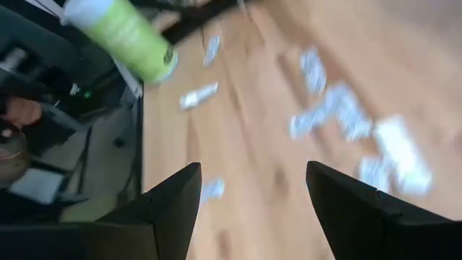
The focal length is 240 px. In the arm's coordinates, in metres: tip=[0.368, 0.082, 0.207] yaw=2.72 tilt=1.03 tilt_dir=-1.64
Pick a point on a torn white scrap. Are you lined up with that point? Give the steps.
Torn white scrap: pixel (198, 96)
Going straight down, the gripper lands at: (337, 234)
Offset right in the picture ≈ -0.203 m
Offset up in the picture ≈ 0.267 m
Picture right, in the arm's axes = (cos(yaw), sin(yaw)) = (cos(2.72), sin(2.72)) = (-0.912, 0.409)
Picture up, in the arm's axes = (-sin(yaw), cos(yaw)) = (-0.409, -0.912)
Move = offset right × picture right + offset up × picture up = -0.203 × (-0.912, 0.409) + 0.267 × (-0.409, -0.912) = (0.076, -0.327) m
Goal = tip + move = (0.368, 0.082) + (0.076, -0.327) = (0.444, -0.245) m
Distance to move = √(0.076² + (-0.327)²) = 0.336 m
Lined up (within 0.02 m)? 0.336 ≥ 0.02, so no
